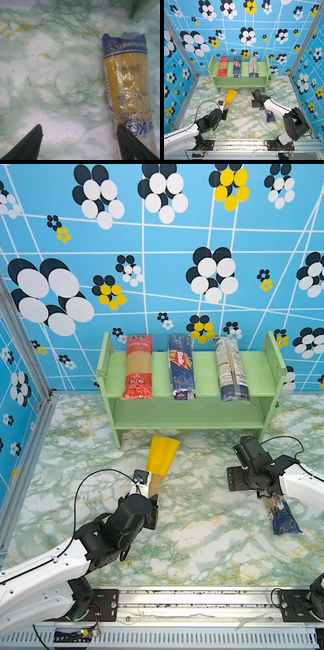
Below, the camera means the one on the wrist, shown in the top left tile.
Question: I'm the arm. In my wrist camera, how far is the blue-ended bag at pixel (128, 83) above or below where I'm pointing (centimetres)?
Answer: up by 2.4 centimetres

Question: I need to line up with the blue-ended bag at pixel (128, 83). How far sideways (centimetres)?
Answer: right by 7.1 centimetres

Question: How deep is the blue-ended bag at pixel (128, 83) relative to the fingertips, in the gripper's pointing direction (centimetres)?
Answer: about 4.7 centimetres

